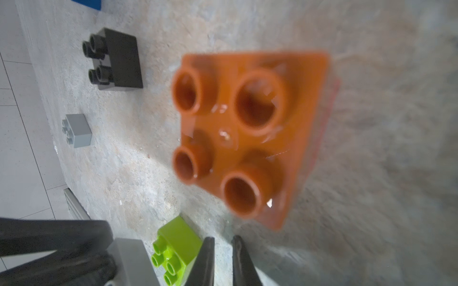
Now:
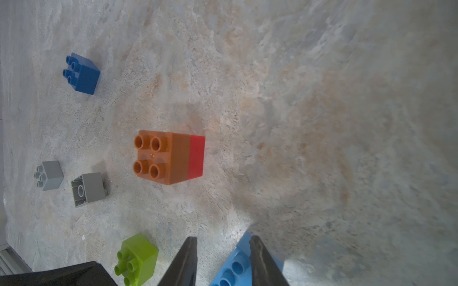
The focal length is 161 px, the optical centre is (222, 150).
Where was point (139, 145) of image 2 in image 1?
[187, 103]
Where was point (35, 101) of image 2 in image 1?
[48, 36]
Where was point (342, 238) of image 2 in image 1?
out of view
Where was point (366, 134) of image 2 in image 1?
out of view
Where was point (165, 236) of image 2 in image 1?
[220, 242]
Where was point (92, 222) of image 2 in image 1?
[126, 190]
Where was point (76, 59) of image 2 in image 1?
out of view
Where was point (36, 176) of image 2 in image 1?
[63, 131]
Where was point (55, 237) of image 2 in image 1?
[97, 192]
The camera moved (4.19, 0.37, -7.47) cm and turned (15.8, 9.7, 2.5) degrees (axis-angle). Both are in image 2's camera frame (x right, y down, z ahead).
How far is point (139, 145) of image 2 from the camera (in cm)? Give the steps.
In image 1: (187, 103)
Lens distortion: small
Without the rotation = (187, 103) rotated by (-15.8, -9.7, -2.5) degrees = (158, 150)
Parallax in x = 158 - 139 = 19 px
Pixels from centre = 158 - 222 = -64 px
Depth = (focal length · move right - pixels from centre · move ahead) / parallax = (161 · 4.19 - (-64) · (-7.47)) / 19 = (674.59 - 478.08) / 19 = 196.51 / 19 = 10.3 cm
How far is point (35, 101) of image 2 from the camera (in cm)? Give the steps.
In image 1: (48, 36)
Lens distortion: small, but non-square pixels can throw off triangulation
Estimated depth ≈ 31.4 cm
